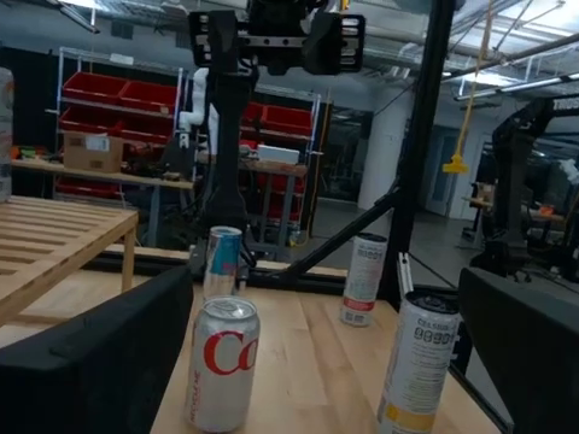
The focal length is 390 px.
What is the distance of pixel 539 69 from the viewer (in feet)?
14.161

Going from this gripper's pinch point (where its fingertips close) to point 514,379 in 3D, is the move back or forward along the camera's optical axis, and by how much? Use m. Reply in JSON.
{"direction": "back", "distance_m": 0.025}

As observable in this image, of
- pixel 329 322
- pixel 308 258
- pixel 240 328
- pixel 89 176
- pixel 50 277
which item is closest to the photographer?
pixel 50 277

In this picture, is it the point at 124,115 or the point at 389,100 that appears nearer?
the point at 124,115

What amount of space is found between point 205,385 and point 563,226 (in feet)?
15.214

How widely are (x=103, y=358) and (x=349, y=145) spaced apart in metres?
5.299

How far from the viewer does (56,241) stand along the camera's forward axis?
14.37 inches

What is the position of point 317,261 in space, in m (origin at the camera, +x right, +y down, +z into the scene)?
(0.058, 0.089, 0.792)

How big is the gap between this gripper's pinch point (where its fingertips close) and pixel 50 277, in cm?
27.2

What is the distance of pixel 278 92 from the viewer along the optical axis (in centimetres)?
465.8

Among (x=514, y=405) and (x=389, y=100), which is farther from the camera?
(x=389, y=100)

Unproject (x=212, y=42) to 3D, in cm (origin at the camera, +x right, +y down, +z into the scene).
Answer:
(-7.9, -17.9, 40.4)

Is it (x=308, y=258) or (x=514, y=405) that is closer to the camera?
(x=514, y=405)

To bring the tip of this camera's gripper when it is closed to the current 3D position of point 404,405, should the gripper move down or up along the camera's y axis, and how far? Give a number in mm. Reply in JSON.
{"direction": "down", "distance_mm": 167}

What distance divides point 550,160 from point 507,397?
208.21 inches

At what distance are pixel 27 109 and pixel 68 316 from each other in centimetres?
425.1

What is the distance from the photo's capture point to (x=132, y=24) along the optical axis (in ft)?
15.780

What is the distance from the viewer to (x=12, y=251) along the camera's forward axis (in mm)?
324

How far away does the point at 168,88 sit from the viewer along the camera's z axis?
4.170 meters

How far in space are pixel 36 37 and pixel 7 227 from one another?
209.81 inches

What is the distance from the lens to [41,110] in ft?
13.045

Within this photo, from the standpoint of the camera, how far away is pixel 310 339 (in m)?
0.604

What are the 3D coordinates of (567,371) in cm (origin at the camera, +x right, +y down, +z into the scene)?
(5.1, 2.8, 7.0)

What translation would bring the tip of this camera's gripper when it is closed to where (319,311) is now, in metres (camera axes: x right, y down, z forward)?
(0.042, 0.154, 0.607)

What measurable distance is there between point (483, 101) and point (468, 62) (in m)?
0.619

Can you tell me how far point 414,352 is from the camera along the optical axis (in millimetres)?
371

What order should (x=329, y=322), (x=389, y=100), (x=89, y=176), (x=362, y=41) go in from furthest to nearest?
(x=389, y=100) > (x=89, y=176) > (x=329, y=322) > (x=362, y=41)
